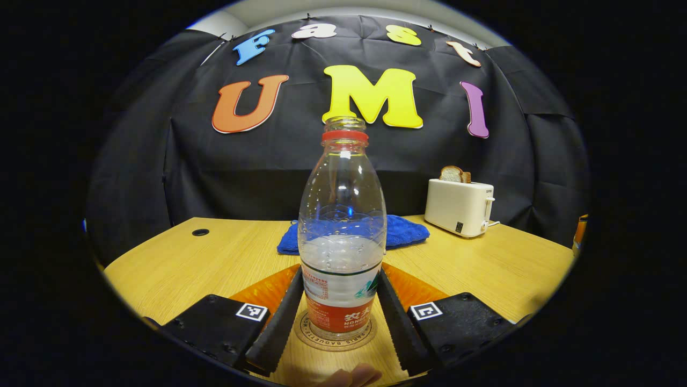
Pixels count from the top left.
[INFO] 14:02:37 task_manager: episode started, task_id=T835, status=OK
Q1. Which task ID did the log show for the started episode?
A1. The log shows task ID T835.

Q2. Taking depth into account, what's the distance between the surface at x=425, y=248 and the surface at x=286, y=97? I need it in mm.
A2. 621mm

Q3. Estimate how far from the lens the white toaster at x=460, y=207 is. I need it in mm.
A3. 357mm

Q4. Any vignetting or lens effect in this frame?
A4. Yes, it's a fisheye view with black all around the image circle.

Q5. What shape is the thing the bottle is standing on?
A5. It's round, like a flat disc.

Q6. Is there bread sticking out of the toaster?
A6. Yes, bread is visible at the top of the toaster.

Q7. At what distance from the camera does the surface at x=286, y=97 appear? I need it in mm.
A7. 448mm

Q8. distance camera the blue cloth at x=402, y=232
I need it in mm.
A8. 346mm

